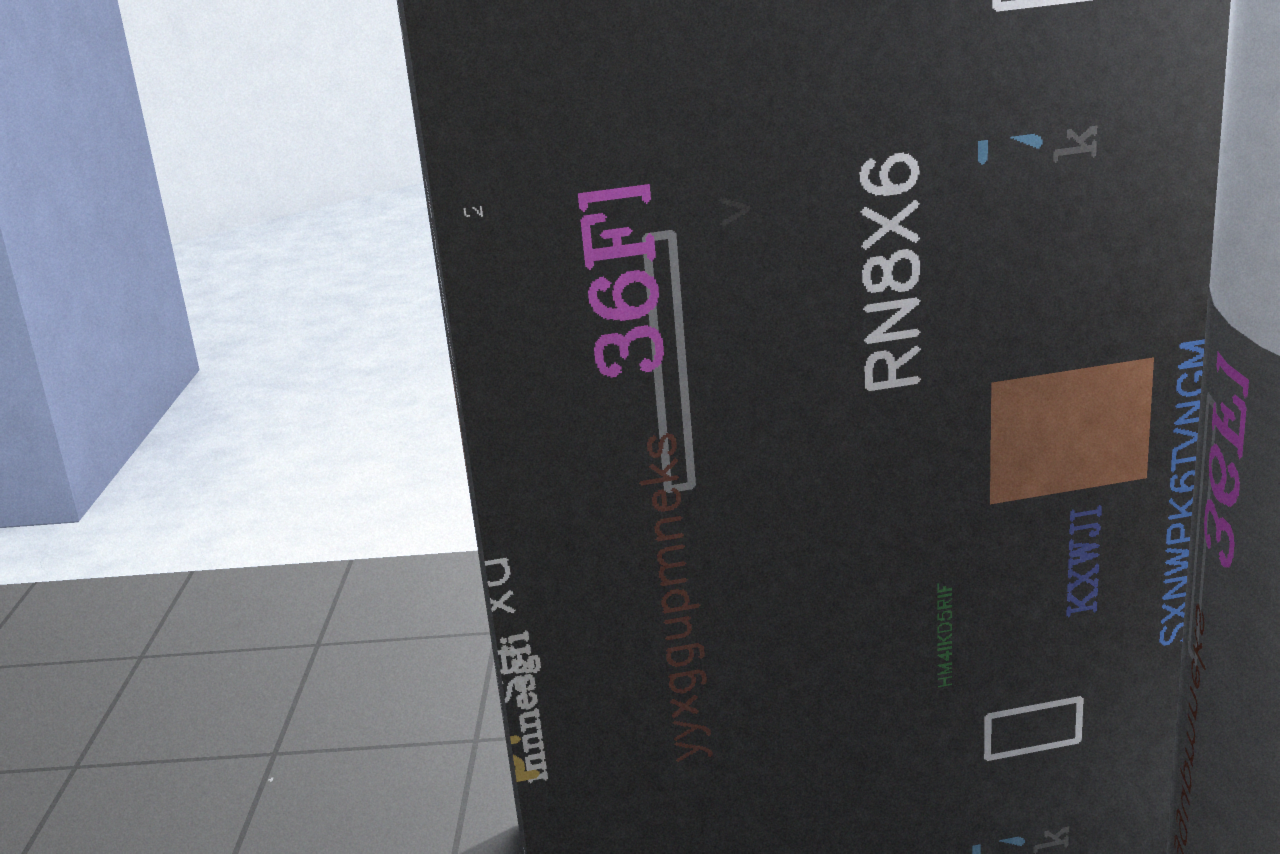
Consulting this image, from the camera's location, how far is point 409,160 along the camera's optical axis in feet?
12.24

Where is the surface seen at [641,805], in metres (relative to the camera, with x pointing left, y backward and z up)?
(0.000, -0.281, -0.074)

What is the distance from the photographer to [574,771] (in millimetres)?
275

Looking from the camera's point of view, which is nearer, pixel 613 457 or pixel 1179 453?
pixel 613 457

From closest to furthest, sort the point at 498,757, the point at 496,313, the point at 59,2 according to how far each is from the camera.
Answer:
the point at 496,313, the point at 498,757, the point at 59,2

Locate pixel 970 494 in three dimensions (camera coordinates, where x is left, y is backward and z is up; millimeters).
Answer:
(-61, -268, -13)

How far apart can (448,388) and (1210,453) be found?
2.23 meters

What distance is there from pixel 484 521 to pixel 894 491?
0.07 m

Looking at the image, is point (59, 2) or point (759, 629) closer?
point (759, 629)

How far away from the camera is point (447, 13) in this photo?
0.22 meters

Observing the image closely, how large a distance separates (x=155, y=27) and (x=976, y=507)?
3.32 meters

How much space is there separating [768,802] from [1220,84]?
6.18 inches

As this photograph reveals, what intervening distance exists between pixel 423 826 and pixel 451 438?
6.119 ft

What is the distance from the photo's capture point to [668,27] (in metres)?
0.23

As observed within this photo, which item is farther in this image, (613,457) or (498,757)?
(498,757)

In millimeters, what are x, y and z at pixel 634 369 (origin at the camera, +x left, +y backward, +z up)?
(1, -246, 10)

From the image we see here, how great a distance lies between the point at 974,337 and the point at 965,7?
0.06m

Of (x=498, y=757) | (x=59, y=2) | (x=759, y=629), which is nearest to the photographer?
(x=759, y=629)

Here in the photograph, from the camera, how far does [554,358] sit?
0.24 meters

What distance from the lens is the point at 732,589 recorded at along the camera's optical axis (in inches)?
10.48

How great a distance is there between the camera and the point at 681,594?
0.868ft

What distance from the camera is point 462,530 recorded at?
1.91 metres

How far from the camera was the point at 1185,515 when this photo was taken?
27.9 cm
